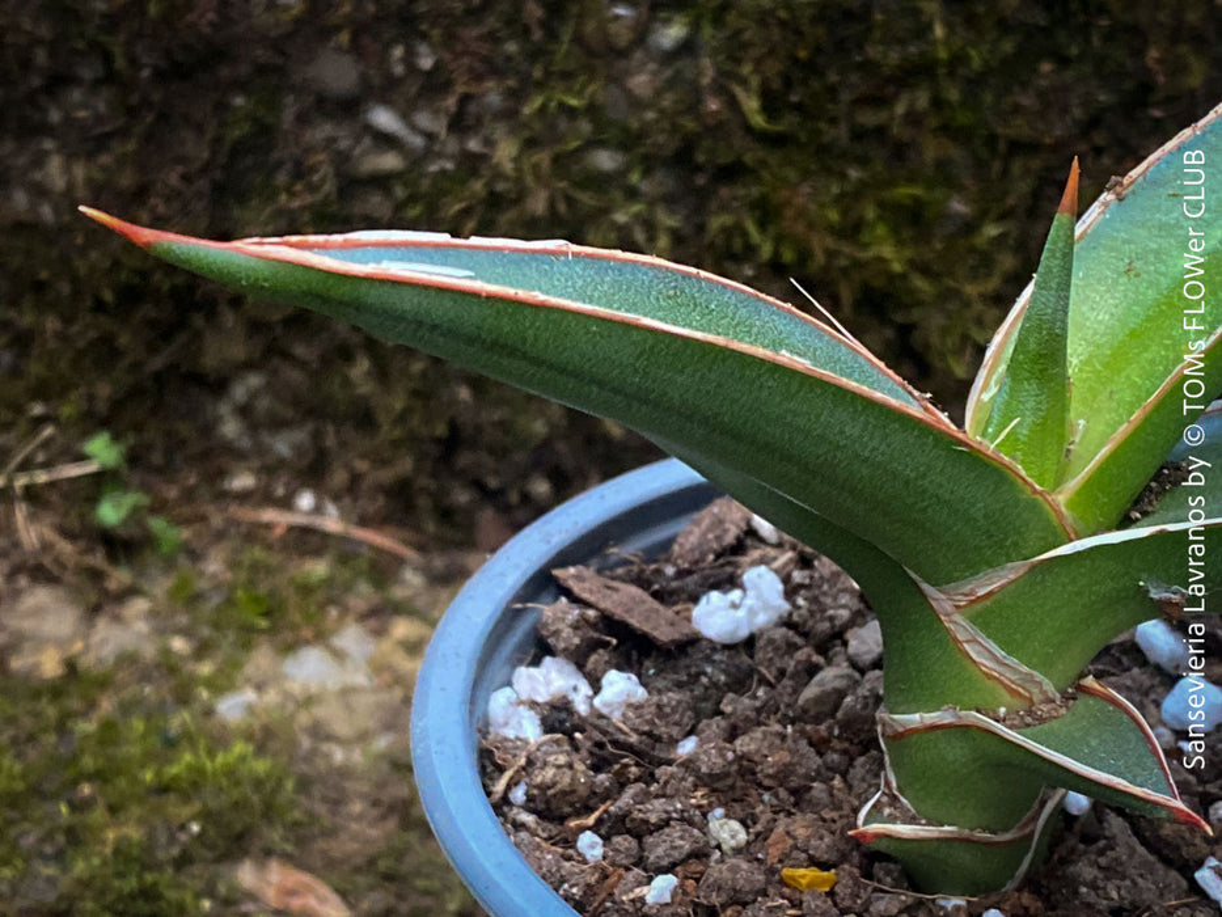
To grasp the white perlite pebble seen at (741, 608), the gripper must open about 0.2 inches.
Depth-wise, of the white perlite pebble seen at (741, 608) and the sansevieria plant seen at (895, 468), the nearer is the sansevieria plant.
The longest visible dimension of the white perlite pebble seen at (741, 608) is 0.4 inches.
